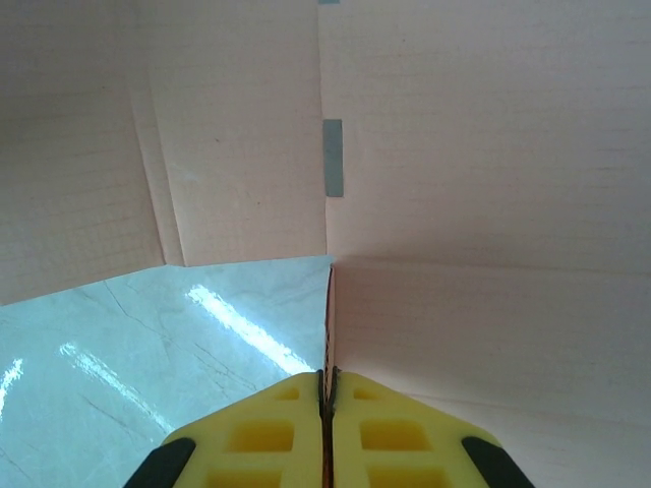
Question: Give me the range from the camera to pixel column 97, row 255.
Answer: 11.1 centimetres

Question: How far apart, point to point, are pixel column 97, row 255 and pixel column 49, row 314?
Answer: 10.4 centimetres

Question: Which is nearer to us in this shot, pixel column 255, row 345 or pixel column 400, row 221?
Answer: pixel column 400, row 221

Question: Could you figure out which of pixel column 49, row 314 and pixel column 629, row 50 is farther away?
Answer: pixel column 49, row 314

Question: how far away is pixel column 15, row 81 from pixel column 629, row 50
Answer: 13.5 centimetres

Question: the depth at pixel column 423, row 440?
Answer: 6.5 centimetres

